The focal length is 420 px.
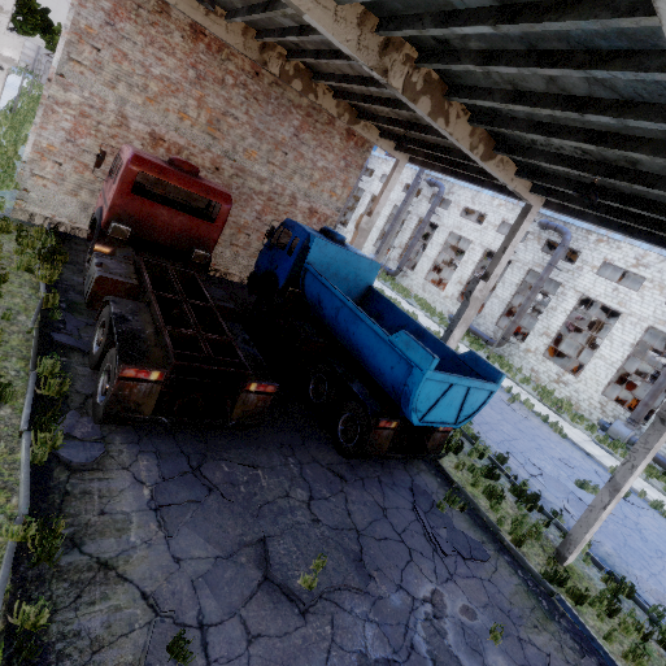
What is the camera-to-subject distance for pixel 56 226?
13.6 meters

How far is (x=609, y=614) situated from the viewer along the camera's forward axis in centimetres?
900

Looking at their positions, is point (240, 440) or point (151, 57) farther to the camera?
point (151, 57)

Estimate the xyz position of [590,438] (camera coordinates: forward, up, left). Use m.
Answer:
(21.68, -5.51, -13.65)

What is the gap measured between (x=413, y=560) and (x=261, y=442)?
3665 mm

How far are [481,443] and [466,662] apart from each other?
8420 millimetres

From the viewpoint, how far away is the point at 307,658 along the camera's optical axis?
18.1 feet

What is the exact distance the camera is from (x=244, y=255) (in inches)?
672

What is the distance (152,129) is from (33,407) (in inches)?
395

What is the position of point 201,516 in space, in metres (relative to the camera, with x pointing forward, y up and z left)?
(6.63, -2.73, 1.95)

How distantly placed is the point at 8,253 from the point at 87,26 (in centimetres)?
665

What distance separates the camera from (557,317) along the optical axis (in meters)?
28.6

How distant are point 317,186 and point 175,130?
5.67 m

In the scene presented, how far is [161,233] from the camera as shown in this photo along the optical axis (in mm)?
11427

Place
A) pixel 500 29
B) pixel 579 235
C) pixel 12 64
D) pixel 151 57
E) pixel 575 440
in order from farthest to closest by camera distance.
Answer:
pixel 579 235, pixel 575 440, pixel 151 57, pixel 12 64, pixel 500 29

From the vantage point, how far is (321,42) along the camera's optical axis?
10693mm

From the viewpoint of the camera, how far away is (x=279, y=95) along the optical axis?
14.5 meters

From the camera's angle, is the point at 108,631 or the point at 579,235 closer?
the point at 108,631

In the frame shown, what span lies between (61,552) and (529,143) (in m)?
11.2

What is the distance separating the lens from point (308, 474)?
8.68 meters

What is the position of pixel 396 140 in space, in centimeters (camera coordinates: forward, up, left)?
(1303, 630, -210)

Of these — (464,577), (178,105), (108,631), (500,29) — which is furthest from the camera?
(178,105)

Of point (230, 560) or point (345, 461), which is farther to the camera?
point (345, 461)
